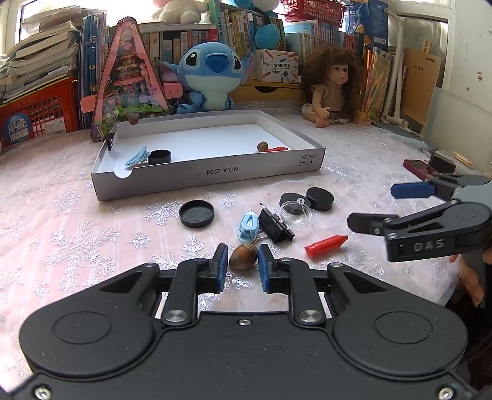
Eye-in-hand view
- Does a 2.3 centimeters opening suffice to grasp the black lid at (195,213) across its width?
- no
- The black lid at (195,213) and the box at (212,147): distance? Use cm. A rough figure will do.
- 17 centimeters
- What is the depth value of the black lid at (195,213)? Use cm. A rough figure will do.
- 21 centimeters
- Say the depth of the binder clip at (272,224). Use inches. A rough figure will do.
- 8 inches
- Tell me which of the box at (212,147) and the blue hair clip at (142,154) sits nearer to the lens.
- the blue hair clip
